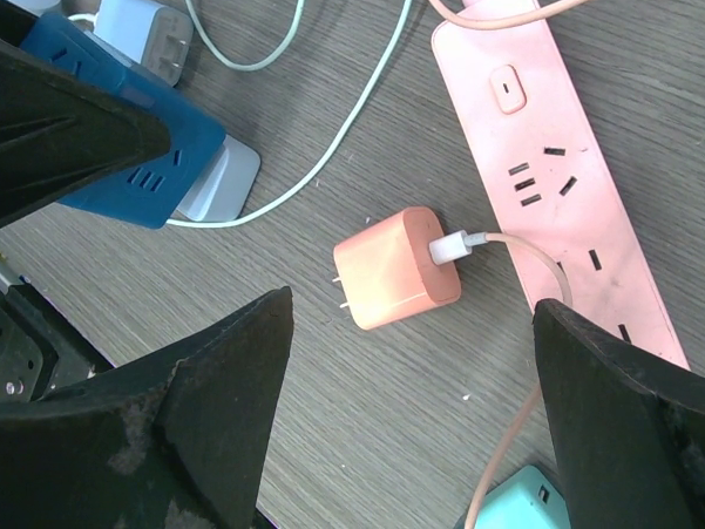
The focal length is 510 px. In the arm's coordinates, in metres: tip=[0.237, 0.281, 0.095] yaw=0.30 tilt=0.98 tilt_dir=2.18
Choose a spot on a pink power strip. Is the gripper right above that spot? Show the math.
Pink power strip: at (558, 207)
Where the gripper would land: (490, 292)
Offset right in the image ≈ 0.034 m
Offset up in the image ≈ 0.033 m
Image right, in the arm's axes = (cos(yaw), sin(yaw)) = (cos(0.30), sin(0.30)) = (0.955, 0.296)
Image up, in the arm's axes = (-sin(yaw), cos(yaw)) = (-0.296, 0.955)
Move = offset right * image right + offset up * image up = 0.034 * (0.955, 0.296) + 0.033 * (-0.296, 0.955) = (0.023, 0.042) m
Target = tip + move = (0.237, 0.281) + (0.023, 0.042) = (0.260, 0.323) m
Length of the move = sqrt(0.023^2 + 0.042^2) = 0.048 m
Lined up (within 0.02 m)? 0.048 >= 0.02, so no
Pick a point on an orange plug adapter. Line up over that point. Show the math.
Orange plug adapter: at (395, 285)
Where the gripper would land: (490, 292)
Offset right in the image ≈ -0.030 m
Offset up in the image ≈ 0.003 m
Image right, in the arm's axes = (cos(yaw), sin(yaw)) = (cos(0.30), sin(0.30)) = (0.955, 0.296)
Image up, in the arm's axes = (-sin(yaw), cos(yaw)) = (-0.296, 0.955)
Move = offset right * image right + offset up * image up = -0.030 * (0.955, 0.296) + 0.003 * (-0.296, 0.955) = (-0.030, -0.006) m
Target = tip + move = (0.237, 0.281) + (-0.030, -0.006) = (0.207, 0.275) m
Length of the move = sqrt((-0.030)^2 + (-0.006)^2) = 0.031 m
Already lined up (within 0.02 m)? 0.031 >= 0.02, so no
